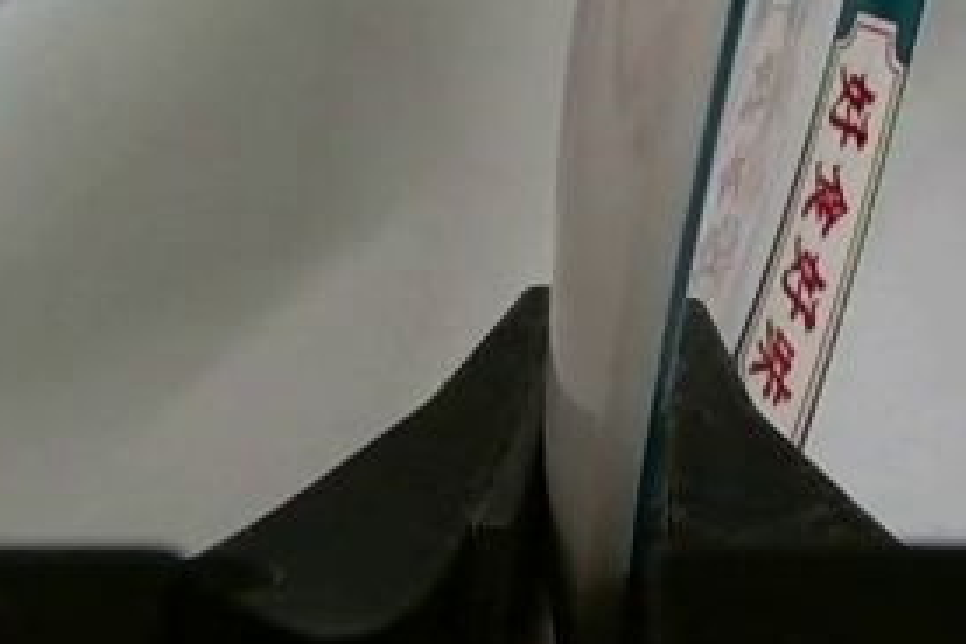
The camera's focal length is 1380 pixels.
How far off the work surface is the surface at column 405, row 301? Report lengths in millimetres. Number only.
0
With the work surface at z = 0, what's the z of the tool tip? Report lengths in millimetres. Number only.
198
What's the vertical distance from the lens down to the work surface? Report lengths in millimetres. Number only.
317
